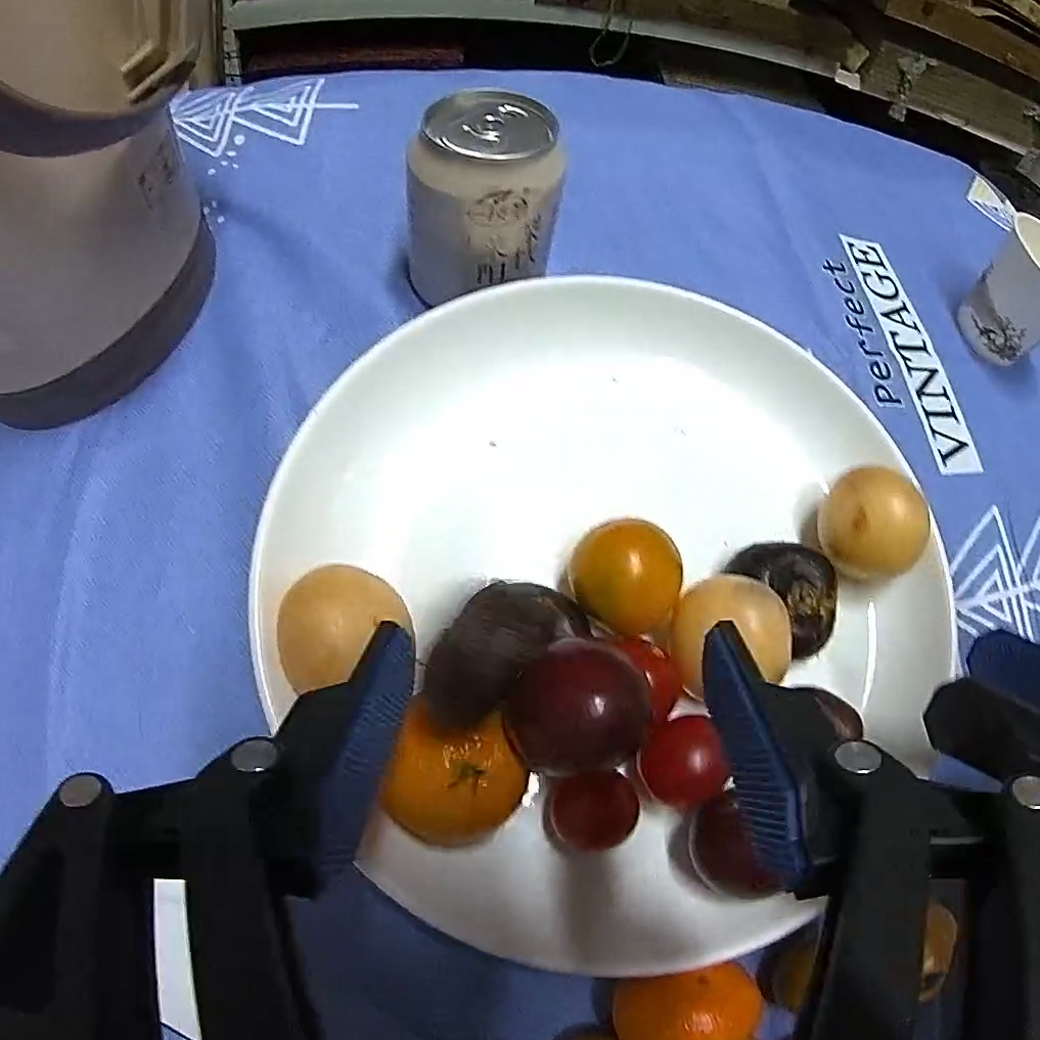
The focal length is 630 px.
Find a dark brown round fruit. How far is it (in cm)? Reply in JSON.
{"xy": [582, 708], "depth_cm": 15.1}
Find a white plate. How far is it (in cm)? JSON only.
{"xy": [531, 412], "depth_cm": 25.6}
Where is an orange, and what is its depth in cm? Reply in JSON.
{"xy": [451, 786], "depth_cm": 15.3}
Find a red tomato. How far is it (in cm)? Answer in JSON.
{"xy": [684, 763], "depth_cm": 17.7}
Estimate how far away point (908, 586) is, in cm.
22.9
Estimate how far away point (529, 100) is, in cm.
22.8
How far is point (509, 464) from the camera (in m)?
0.245
